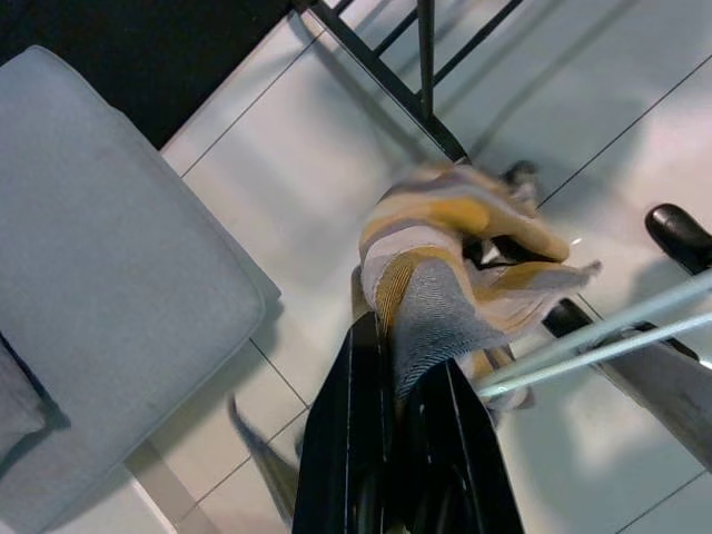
At what distance from the camera does the surface at <491, 137> appear? Measure in inches. A rough figure will do. Use a full sentence.
Answer:
In camera coordinates, the surface at <491, 137> has a depth of 34 inches.
Would you say the surface at <462, 347> or the surface at <270, 73> is farther from the camera? Use a full sentence.
Answer:
As for the surface at <462, 347> and the surface at <270, 73>, the farther away is the surface at <270, 73>.
What is the depth value of the surface at <146, 302>? Measure in inches. A rough figure will do. Use a full sentence.
Answer:
The surface at <146, 302> appears at a camera distance of 25 inches.
Measured from the camera, is the surface at <314, 451> farther than the surface at <38, 385>? (Y/N)
Answer:
N.
Let me know whether the surface at <457, 373> is farther from the camera than 6 inches. (Y/N)
Answer:
N.
Roughly how far is the surface at <270, 73> from the surface at <314, 451> in the actual scene? Measure in inches. A rough figure will do. Use a full sentence.
Answer:
As the crow flies, the surface at <270, 73> to the surface at <314, 451> is 39 inches.
The surface at <146, 302> is how far from the surface at <462, 347>? Measure in inches. A rough figure will do. Use a full sentence.
Answer:
The vector from the surface at <462, 347> to the surface at <146, 302> has a length of 25 inches.
Work out how far the surface at <491, 137> is from the surface at <457, 373>. Measure in inches. A rough figure will do. Use a full sentence.
Answer:
The actual distance between the surface at <491, 137> and the surface at <457, 373> is close to 33 inches.
